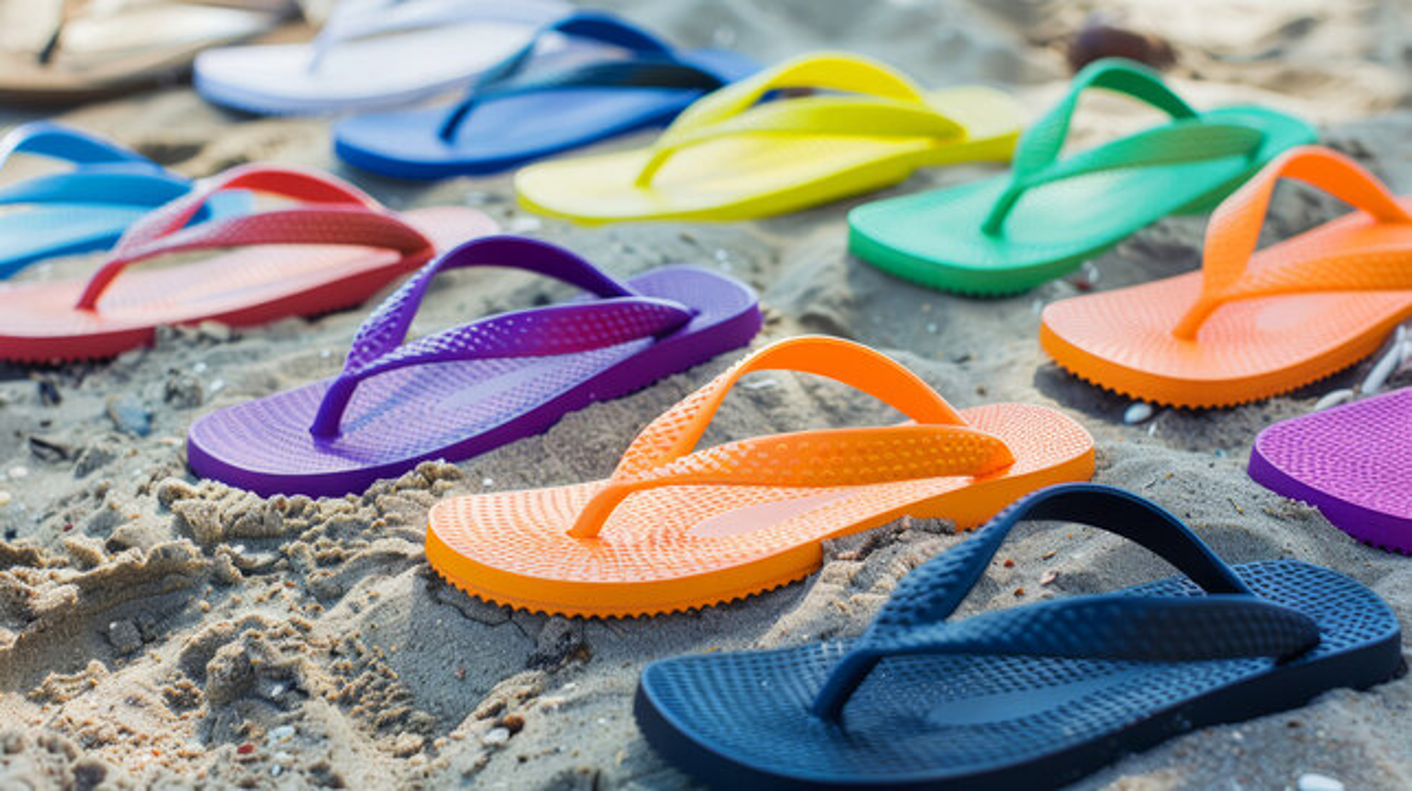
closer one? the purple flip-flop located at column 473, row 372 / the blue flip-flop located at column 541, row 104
the purple flip-flop
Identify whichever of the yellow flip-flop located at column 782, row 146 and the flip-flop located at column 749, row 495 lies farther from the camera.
the yellow flip-flop
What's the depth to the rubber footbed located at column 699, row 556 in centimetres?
65.0 cm
